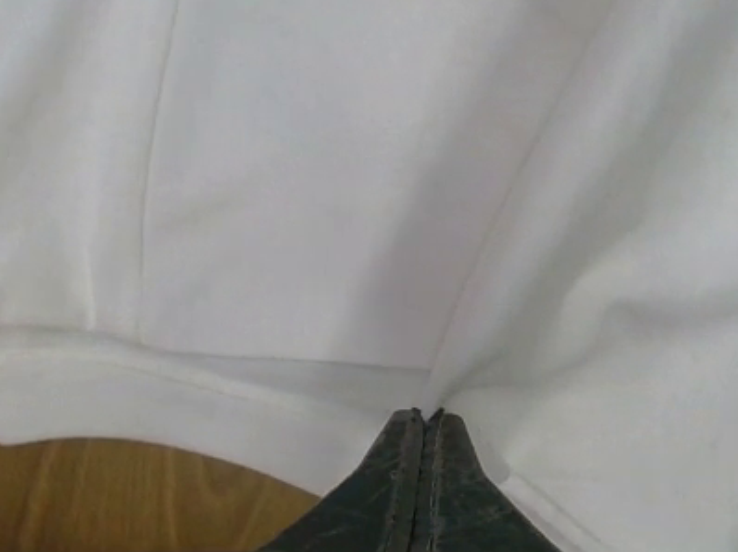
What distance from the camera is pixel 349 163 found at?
0.632ft

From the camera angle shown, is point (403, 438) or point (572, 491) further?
point (572, 491)

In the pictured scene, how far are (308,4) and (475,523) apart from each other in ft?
0.461

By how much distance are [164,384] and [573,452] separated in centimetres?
12.1

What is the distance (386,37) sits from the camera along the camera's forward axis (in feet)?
0.603

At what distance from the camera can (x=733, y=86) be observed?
176mm

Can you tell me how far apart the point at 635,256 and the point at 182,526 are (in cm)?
16.3

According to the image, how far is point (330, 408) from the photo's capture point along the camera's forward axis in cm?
21.3

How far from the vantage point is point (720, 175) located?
179 mm

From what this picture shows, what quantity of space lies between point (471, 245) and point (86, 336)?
4.43 inches

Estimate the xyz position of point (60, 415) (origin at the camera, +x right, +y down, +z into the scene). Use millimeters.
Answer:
(-92, 43, 227)

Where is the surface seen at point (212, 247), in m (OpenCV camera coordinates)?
(-0.041, -0.007, 0.203)

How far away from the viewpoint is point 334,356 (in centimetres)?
20.7

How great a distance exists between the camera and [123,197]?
0.202m

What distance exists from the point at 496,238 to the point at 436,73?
0.044 meters

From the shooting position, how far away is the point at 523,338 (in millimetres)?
192

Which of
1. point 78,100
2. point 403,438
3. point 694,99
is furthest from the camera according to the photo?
point 78,100

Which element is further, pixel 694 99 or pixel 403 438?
pixel 694 99

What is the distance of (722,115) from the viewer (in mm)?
178

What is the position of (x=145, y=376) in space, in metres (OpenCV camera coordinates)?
(-0.065, 0.030, 0.219)

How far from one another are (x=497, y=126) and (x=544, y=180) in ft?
0.063

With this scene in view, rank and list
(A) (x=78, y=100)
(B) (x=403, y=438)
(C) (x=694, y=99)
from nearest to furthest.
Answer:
1. (B) (x=403, y=438)
2. (C) (x=694, y=99)
3. (A) (x=78, y=100)

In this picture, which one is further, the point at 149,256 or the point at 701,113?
the point at 149,256
